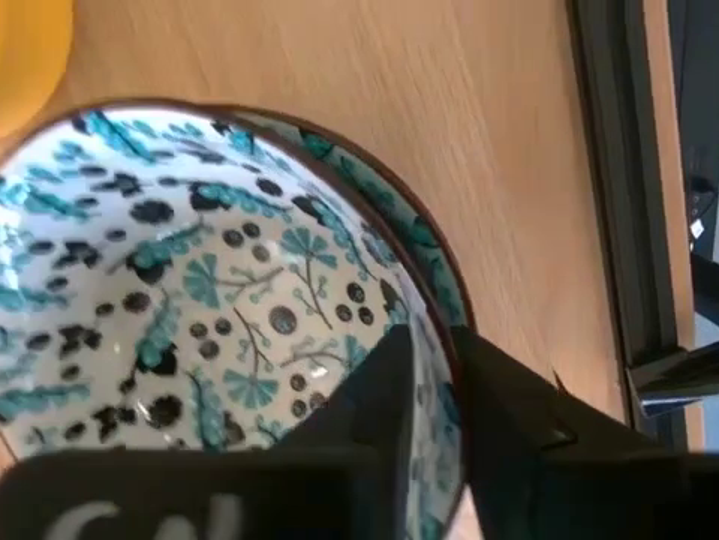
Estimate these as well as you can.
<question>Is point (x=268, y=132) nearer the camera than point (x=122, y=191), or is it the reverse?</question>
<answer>Point (x=268, y=132).</answer>
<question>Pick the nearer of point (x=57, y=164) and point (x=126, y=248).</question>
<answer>Point (x=57, y=164).</answer>
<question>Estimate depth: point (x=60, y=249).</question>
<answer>About 130 millimeters.</answer>
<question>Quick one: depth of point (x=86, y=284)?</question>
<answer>About 139 millimeters.</answer>
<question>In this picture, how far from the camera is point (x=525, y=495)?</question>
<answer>About 63 millimeters.</answer>
